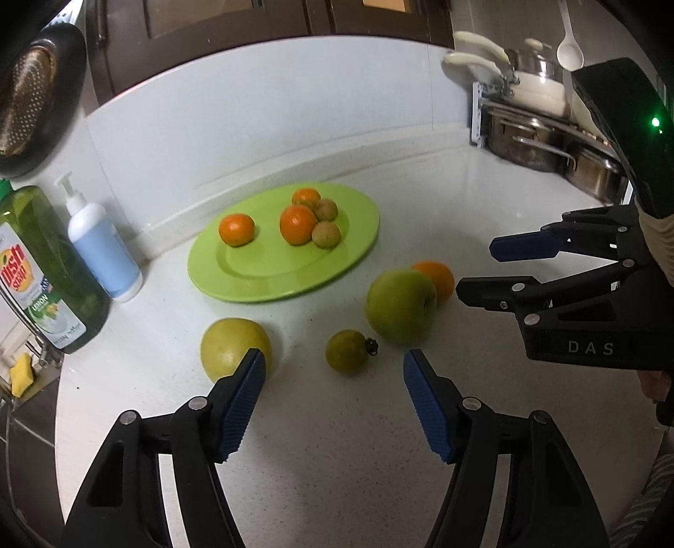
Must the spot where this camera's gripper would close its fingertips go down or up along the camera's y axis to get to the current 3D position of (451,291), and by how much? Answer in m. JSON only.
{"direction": "up", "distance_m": 0.030}

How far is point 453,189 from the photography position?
13.14 inches

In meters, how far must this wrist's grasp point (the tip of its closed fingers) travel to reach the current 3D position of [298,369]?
0.053

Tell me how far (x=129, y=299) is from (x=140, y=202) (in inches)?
5.34

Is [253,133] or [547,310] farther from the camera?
[253,133]

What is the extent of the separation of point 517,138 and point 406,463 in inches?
20.82

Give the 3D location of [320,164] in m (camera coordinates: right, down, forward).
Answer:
(-0.021, -0.191, 0.375)

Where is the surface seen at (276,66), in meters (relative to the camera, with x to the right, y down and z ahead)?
(-0.080, -0.305, 0.257)

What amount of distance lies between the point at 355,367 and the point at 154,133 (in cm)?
36.0

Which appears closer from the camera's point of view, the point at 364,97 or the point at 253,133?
the point at 253,133

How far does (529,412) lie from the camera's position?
0.117 metres

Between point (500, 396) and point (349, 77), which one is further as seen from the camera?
point (349, 77)

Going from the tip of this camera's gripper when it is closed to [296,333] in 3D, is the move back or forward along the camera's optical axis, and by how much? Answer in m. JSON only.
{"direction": "forward", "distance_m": 0.064}

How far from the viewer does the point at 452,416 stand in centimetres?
6.7

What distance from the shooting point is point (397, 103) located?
0.377 metres

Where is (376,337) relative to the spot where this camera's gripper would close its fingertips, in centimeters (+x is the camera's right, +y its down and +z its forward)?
(3.1, 0.2, 5.0)

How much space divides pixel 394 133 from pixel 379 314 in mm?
402

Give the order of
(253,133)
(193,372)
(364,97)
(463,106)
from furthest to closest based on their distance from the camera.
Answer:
(463,106) > (364,97) > (253,133) > (193,372)

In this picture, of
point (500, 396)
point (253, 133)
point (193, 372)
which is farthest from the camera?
point (253, 133)

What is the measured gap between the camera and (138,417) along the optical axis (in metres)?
0.061

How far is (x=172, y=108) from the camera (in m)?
0.227

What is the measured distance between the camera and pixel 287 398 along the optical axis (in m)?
0.157

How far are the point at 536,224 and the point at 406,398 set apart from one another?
28.7 cm

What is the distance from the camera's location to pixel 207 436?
6.2 centimetres

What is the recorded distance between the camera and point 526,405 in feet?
0.397

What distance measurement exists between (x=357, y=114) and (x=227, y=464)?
18.75 inches

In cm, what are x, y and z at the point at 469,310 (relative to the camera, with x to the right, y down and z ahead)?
(10.7, 1.9, 18.4)
